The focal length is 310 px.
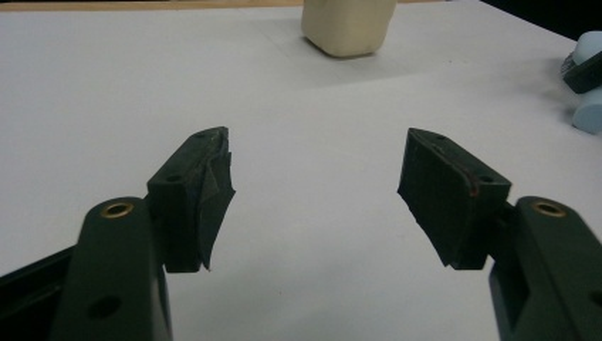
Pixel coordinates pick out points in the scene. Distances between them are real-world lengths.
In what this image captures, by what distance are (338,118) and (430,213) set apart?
177 mm

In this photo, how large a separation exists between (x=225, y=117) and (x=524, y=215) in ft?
0.687

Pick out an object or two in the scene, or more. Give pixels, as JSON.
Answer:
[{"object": "brush", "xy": [589, 112]}]

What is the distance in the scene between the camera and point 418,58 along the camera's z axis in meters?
0.381

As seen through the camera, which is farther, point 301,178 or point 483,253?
point 301,178

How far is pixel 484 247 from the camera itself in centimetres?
8.0

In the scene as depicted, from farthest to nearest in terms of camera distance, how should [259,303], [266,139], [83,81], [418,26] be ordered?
[418,26], [83,81], [266,139], [259,303]

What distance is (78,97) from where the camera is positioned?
233mm

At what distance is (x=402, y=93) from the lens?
0.310 m

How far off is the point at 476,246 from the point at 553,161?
247 mm

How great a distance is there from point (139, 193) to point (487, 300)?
19.7 centimetres

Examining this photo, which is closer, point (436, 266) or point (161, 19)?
point (436, 266)

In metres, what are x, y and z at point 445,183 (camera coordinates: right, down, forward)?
(0.040, 0.004, 0.086)

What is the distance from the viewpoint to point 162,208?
7.7cm

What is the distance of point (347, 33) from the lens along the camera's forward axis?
0.320 meters

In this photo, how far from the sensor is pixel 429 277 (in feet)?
0.533

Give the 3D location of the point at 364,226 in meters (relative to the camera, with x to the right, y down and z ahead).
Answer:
(0.037, 0.033, 0.181)

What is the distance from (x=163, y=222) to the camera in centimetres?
7.9
